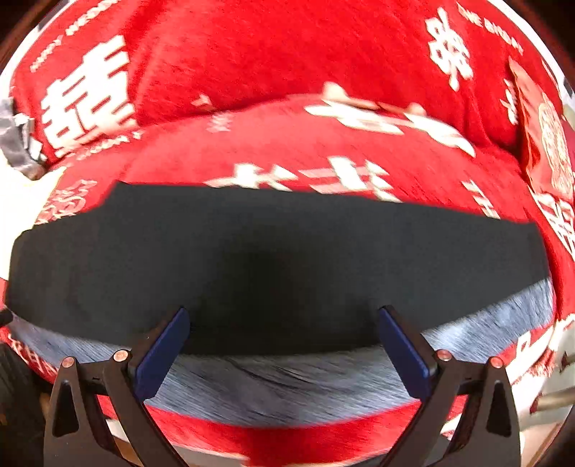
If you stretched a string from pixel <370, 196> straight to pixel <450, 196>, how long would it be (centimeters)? Roughly 11.8 cm
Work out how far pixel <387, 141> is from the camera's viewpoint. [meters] Roughly 0.281 m
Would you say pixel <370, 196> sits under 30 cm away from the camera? Yes
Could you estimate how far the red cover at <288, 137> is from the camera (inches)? Roughly 11.1 in
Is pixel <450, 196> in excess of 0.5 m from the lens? No
